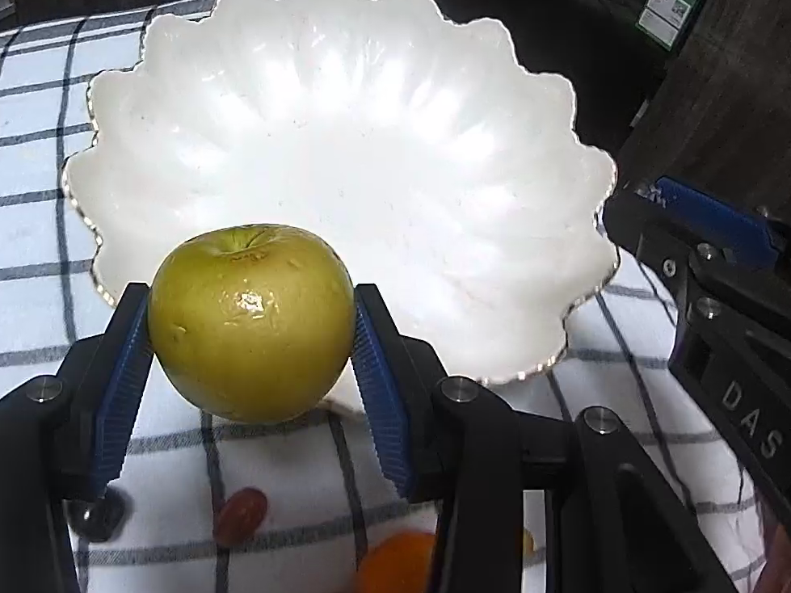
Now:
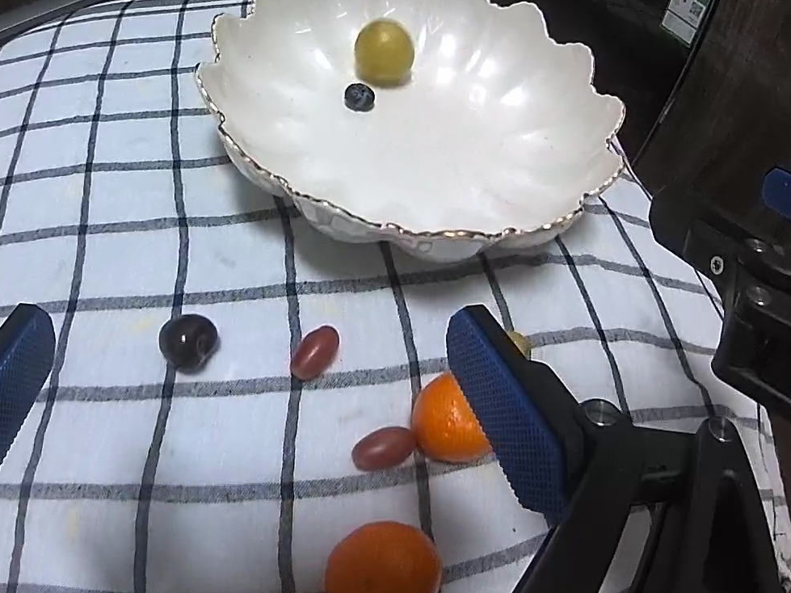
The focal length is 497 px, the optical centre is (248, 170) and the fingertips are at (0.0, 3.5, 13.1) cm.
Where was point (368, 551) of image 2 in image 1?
out of view
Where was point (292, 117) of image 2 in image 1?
[199, 192]
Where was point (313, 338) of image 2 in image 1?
[236, 501]
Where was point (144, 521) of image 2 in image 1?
out of view
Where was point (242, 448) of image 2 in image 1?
out of view
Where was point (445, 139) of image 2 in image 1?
[390, 196]
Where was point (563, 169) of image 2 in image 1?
[537, 242]
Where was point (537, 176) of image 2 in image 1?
[506, 250]
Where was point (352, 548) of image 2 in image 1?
out of view
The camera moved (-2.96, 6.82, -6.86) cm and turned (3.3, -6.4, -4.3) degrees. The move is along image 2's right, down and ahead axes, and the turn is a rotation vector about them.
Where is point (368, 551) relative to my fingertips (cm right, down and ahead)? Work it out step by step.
Same point in image 1: out of view, so can't triangulate
Depth by eye ≈ 14.4 cm
Right of the camera ≈ 4.6 cm
Down from the camera ≈ 14.5 cm
From the fingertips = (right, down, depth) − fingertips = (4.6, 14.5, 14.4) − (0.0, 3.5, 13.1) = (4.6, 11.0, 1.3) cm
Between the fingers? no
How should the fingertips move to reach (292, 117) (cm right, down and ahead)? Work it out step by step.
Same point in image 1: (199, 192)
Lens distortion: small
Without the rotation = (199, 192) rotated by (-3.3, 6.4, 4.3) degrees = (252, 219)
Disparity in y = 219 − 117 = 102 px
Pixels from centre = 219 − 170 = 49 px
Depth = (focal length × move down − pixels from centre × move ahead) / disparity = (497 × 6.82 − 49 × (-6.86)) / 102 = (3389.54 − (-336.14)) / 102 = 3725.68 / 102 = 36.5 cm
Right of the camera = (x − centre x) × depth / focal length = (292 − 248) × 36.5 / 497 = 3.2 cm
Down from the camera = (y − centre y) × depth / focal length = (117 − 170) × 36.5 / 497 = -3.9 cm
From the fingertips = (right, down, depth) − fingertips = (3.2, -3.9, 36.5) − (0.0, 3.5, 13.1) = (3.2, -7.4, 23.4) cm
Between the fingers? no
